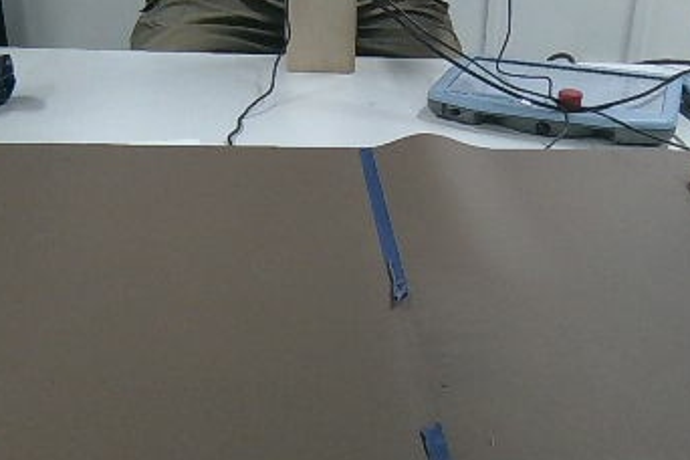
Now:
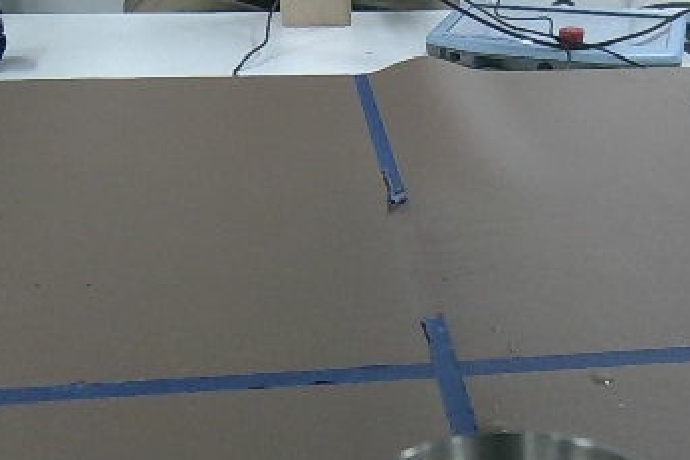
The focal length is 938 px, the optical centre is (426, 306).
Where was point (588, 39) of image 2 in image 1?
[586, 102]
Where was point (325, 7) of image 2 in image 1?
[330, 54]
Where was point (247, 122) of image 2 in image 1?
[255, 199]
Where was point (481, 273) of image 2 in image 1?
[478, 378]
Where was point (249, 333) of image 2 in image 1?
[256, 440]
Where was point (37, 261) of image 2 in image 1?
[53, 351]
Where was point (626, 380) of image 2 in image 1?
out of view
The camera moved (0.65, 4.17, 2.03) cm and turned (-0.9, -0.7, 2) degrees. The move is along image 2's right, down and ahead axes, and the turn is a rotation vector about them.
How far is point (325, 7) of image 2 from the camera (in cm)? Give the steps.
Match in image 1: (330, 54)
Lens distortion: small
With the camera's turn undone = (330, 54) rotated by (0.9, 0.7, -2) degrees = (332, 42)
Disparity in y = 42 - 7 = 35 px
Pixels from centre = 42 - 306 = -264 px
Depth = (focal length * move down - pixels from centre * move ahead) / disparity = (938 * 4.17 - (-264) * 2.03) / 35 = (3911.46 - (-535.92)) / 35 = 4447.38 / 35 = 127.1 cm
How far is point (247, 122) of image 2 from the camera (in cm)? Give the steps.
Match in image 1: (255, 199)
Lens distortion: small
With the camera's turn undone = (255, 199) rotated by (0.9, 0.7, -2) degrees = (263, 190)
Disparity in y = 190 - 122 = 68 px
Pixels from centre = 190 - 306 = -116 px
Depth = (focal length * move down - pixels from centre * move ahead) / disparity = (938 * 4.17 - (-116) * 2.03) / 68 = (3911.46 - (-235.48)) / 68 = 4146.94 / 68 = 61.0 cm
